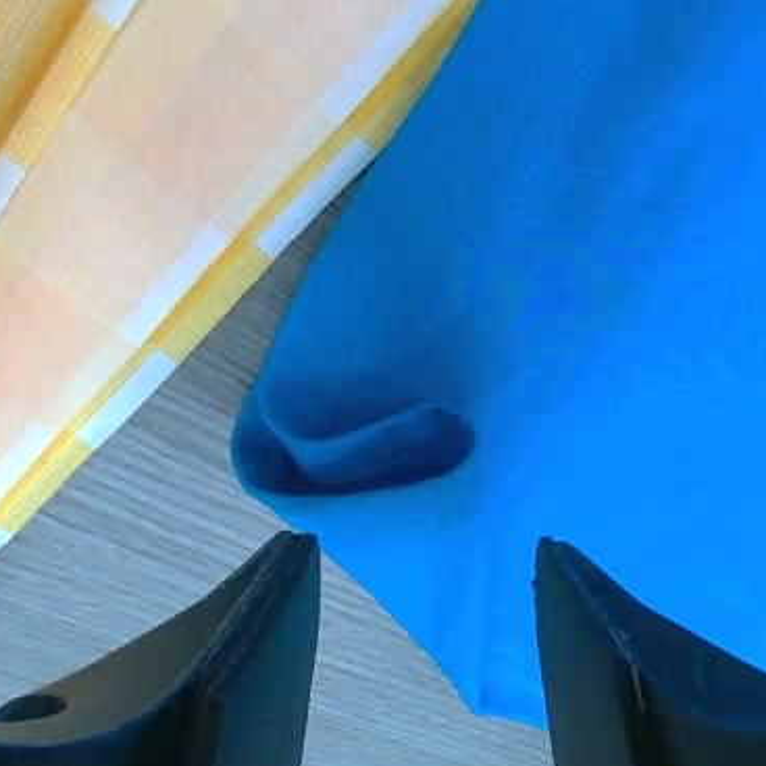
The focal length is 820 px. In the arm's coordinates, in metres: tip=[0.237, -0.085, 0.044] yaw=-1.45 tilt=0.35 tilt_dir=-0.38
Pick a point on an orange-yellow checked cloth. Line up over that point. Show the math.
Orange-yellow checked cloth: pixel (50, 150)
Spot straight below the gripper: (402, 465)
Offset right in the image ~ -0.054 m
Offset up in the image ~ 0.067 m
Image right, in the arm's axes = (cos(yaw), sin(yaw)) = (cos(-1.45), sin(-1.45)) = (0.121, -0.993)
Image up, in the arm's axes = (-sin(yaw), cos(yaw)) = (0.993, 0.121)
Move = offset right * image right + offset up * image up = -0.054 * (0.121, -0.993) + 0.067 * (0.993, 0.121) = (0.060, 0.062) m
Target = tip + move = (0.237, -0.085) + (0.060, 0.062) = (0.297, -0.023) m
Distance to move = sqrt(0.060**2 + 0.062**2) = 0.086 m
Already lined up (within 0.02 m)? 0.086 >= 0.02, so no
